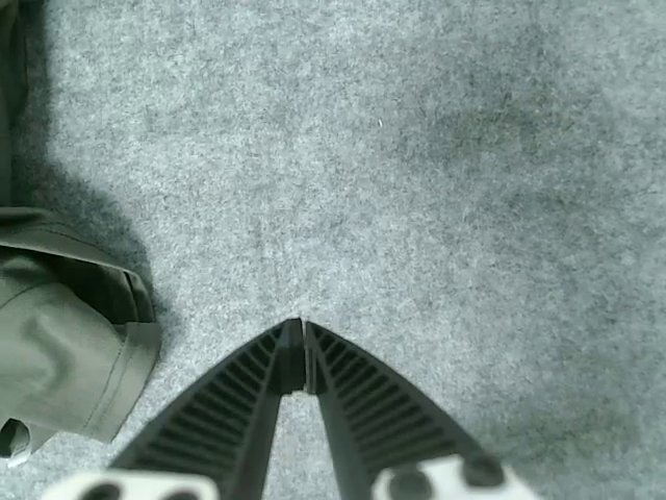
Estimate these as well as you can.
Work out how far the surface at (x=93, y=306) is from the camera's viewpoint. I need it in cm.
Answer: 21.1
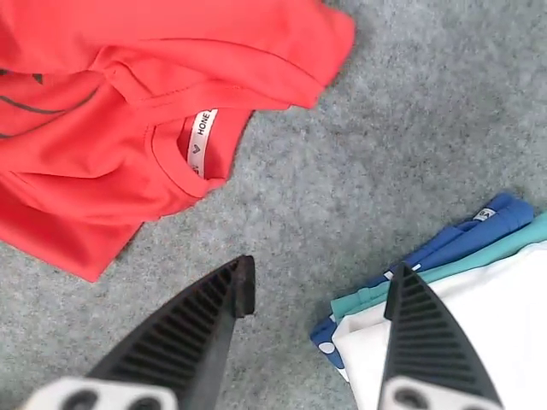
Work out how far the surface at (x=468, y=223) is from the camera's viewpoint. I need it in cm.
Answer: 26.1
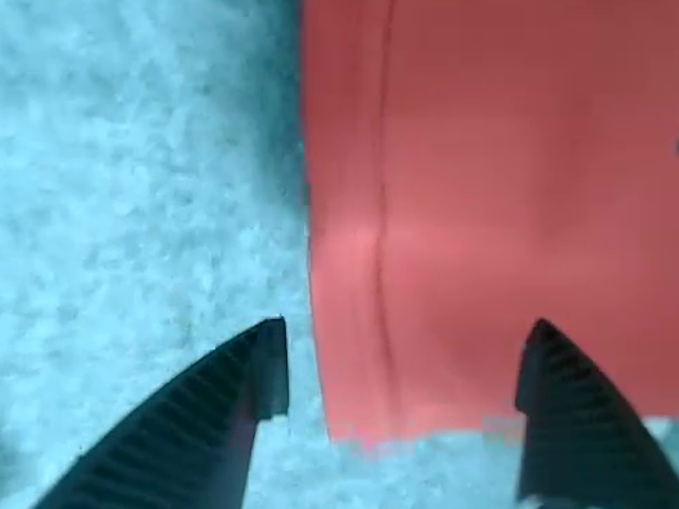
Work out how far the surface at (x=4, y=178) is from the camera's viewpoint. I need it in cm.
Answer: 12.6
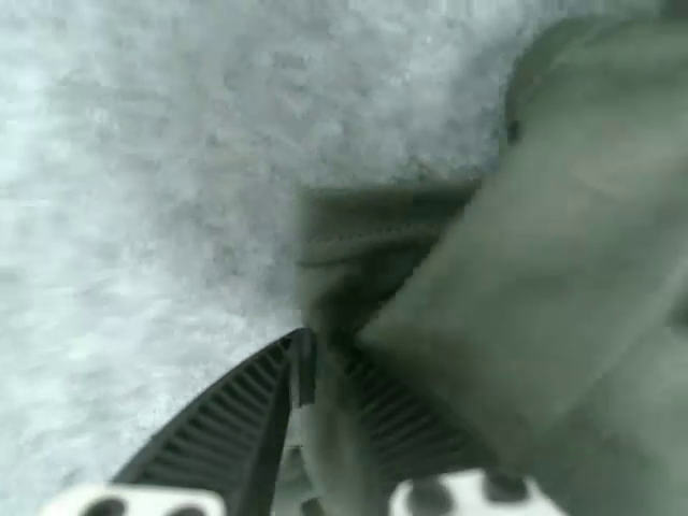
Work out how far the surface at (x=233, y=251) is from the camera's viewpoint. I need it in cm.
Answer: 14.9
